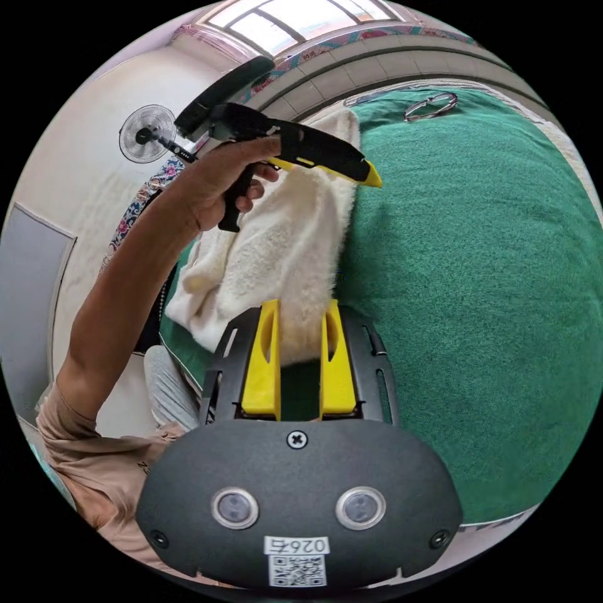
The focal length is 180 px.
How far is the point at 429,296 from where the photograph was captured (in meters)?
0.12

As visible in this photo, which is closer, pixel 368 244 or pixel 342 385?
pixel 342 385

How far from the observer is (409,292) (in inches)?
5.34

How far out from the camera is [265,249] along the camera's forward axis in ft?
0.77

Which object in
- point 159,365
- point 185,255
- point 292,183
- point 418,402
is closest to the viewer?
point 418,402

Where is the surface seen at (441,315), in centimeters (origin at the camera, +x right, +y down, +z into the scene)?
(11.1, 0.8, 11.3)

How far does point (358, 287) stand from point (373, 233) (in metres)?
0.06

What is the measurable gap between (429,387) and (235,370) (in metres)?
0.14

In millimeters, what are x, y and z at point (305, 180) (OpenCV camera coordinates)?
(5, -164, 200)

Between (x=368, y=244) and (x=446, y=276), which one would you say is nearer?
(x=446, y=276)

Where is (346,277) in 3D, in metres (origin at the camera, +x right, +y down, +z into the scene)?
(0.046, -0.028, 0.179)

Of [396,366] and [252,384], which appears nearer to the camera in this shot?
[252,384]

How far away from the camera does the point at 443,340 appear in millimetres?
108

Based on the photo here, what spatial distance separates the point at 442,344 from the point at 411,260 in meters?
0.08

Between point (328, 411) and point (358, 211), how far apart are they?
208 millimetres

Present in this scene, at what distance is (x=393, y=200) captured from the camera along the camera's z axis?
0.16 m

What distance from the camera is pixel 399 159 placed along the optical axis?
0.17 metres

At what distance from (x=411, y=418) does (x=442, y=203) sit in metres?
0.20

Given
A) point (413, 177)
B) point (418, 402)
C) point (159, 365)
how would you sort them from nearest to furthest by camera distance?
point (418, 402), point (413, 177), point (159, 365)

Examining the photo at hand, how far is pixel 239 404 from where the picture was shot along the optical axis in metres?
0.06

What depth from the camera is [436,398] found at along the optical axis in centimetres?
9.7

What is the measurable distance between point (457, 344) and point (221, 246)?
1.220ft

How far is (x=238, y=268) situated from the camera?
26.8 cm
